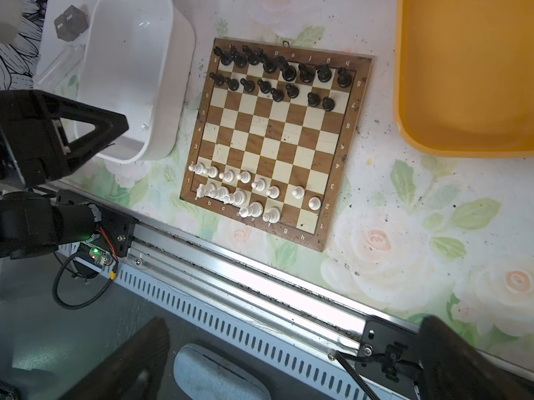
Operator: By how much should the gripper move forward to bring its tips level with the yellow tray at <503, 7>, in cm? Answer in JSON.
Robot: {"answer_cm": 27.8}
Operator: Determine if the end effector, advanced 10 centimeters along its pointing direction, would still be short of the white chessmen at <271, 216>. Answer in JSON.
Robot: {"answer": true}
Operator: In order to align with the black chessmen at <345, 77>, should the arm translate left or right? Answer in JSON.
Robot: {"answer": "right"}
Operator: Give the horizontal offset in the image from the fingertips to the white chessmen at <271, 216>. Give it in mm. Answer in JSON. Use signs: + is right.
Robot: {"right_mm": -26}
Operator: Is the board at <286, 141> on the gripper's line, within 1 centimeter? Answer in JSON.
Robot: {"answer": false}
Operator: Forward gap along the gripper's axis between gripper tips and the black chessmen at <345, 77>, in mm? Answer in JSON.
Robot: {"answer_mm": 273}
